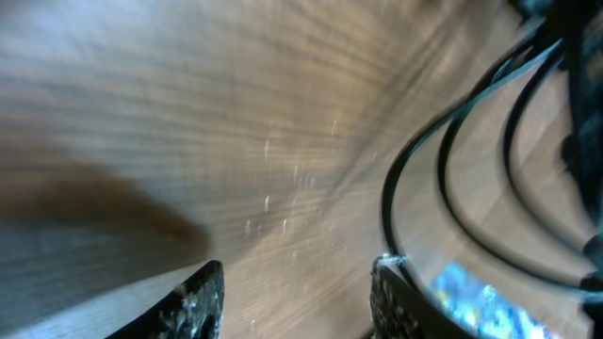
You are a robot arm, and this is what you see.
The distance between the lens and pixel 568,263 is 73.7 cm.
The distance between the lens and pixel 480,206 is 58.3 cm.
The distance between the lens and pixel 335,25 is 8.6 cm.
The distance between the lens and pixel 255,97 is 8.0 cm.
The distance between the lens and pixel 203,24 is 6.1 cm.
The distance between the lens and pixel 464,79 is 17.9 cm.
